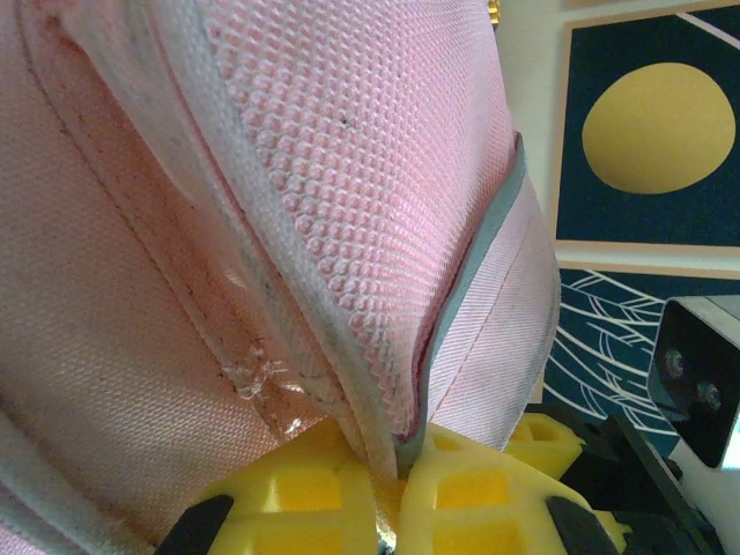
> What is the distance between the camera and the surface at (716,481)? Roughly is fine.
about 0.15 m
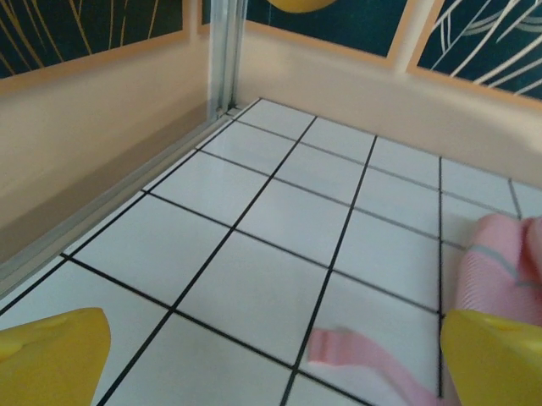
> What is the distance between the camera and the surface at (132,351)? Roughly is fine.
about 0.22 m
